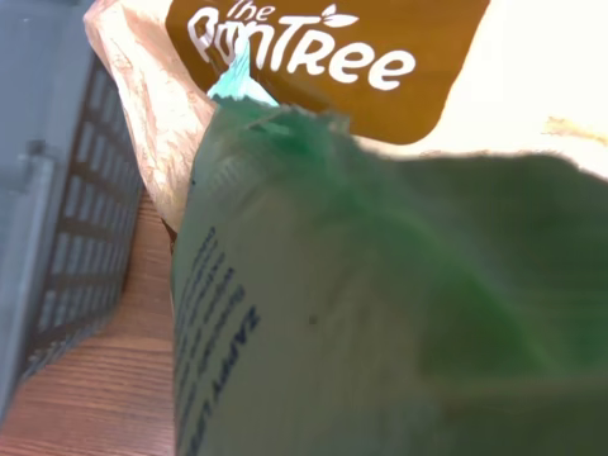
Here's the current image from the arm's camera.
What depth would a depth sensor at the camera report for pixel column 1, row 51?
About 44 centimeters.
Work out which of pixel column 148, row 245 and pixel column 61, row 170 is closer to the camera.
Pixel column 61, row 170.
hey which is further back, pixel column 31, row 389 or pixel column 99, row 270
Pixel column 31, row 389.
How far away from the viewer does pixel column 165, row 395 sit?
About 45 centimeters.
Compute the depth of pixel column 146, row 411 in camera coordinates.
About 45 centimeters.
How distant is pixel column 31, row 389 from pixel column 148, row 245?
About 19 centimeters.
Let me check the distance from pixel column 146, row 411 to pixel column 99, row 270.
About 19 centimeters.
